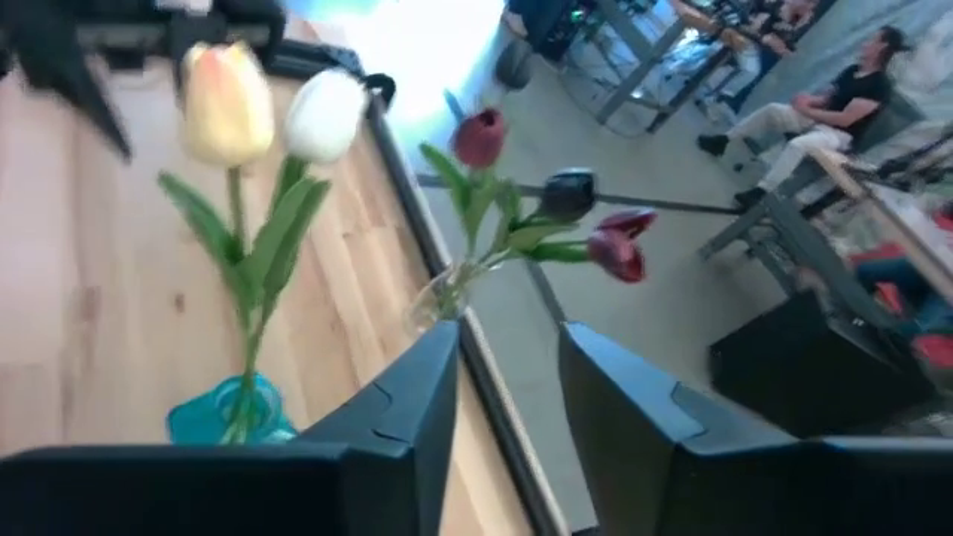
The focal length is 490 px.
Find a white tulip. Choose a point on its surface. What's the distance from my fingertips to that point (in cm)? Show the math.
Where the fingertips would meet: at (520, 347), depth ≈ 10.9 cm
White tulip: at (329, 104), depth ≈ 23.2 cm
Forward = object depth - fingertip depth = 23.2 - 10.9 = 12.3 cm
Right of the fingertips ≈ -7.9 cm
Down from the fingertips ≈ -9.5 cm
Total distance = sqrt(forward^2 + right^2 + down^2) = sqrt(12.3^2 + (-7.9)^2 + (-9.5)^2) = 17.4 cm
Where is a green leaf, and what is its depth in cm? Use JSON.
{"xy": [457, 185], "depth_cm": 36.9}
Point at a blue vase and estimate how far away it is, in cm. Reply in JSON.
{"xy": [197, 419], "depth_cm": 32.2}
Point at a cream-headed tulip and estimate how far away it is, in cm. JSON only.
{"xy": [230, 112], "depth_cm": 18.8}
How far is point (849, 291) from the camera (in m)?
2.078
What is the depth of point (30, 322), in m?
0.384
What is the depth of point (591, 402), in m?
0.087
